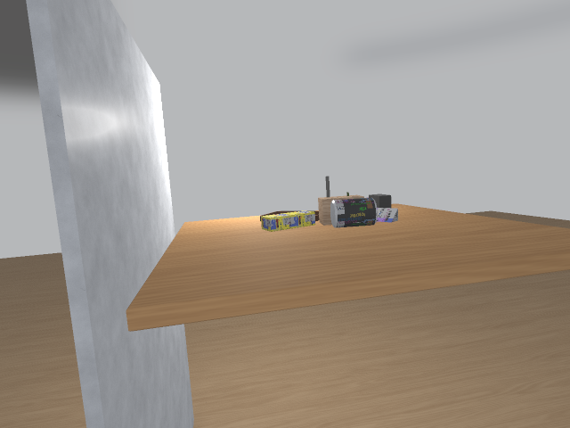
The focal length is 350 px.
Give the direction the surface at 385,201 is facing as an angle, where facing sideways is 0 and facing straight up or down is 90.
0 deg
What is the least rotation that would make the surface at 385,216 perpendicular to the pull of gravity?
44 deg
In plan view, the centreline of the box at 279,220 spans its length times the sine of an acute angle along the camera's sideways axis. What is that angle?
62 deg
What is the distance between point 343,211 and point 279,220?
0.174 m
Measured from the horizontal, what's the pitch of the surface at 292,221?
90 deg
